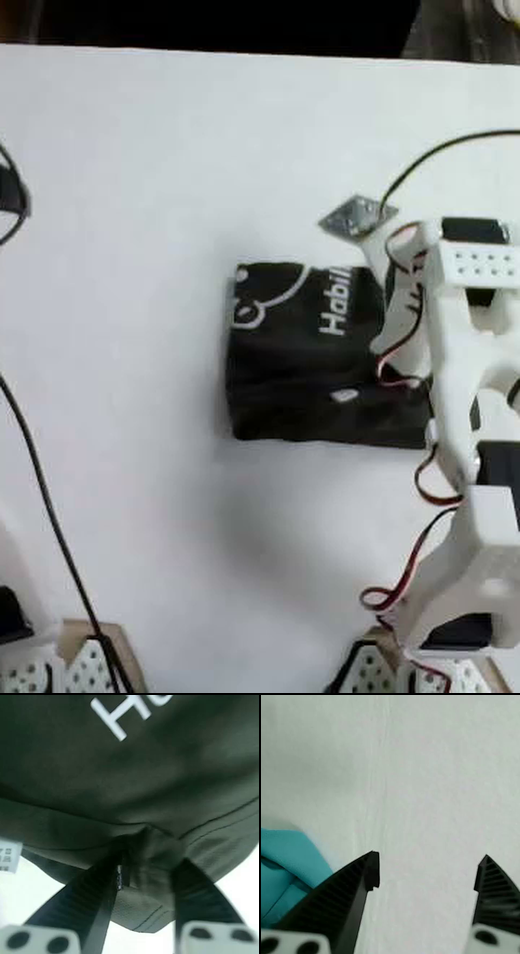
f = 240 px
So which is further, the point at (215,920) or the point at (198,879)?
Answer: point at (198,879)
What's the distance from my viewpoint to the point at (142,934) (centimeters)?
Answer: 18.7
Which is farther out, the point at (193,909) or the point at (247,873)?
Answer: point at (247,873)
What's the as-the-crow-flies distance from the point at (191,938) to the point at (142,934) (centimeters)?
Answer: 12.6
Give me the range from the camera to the point at (102,893). (in centimeters)
Answer: 10.2
depth of the point at (191,938)
(in centimeters)
Answer: 7.2
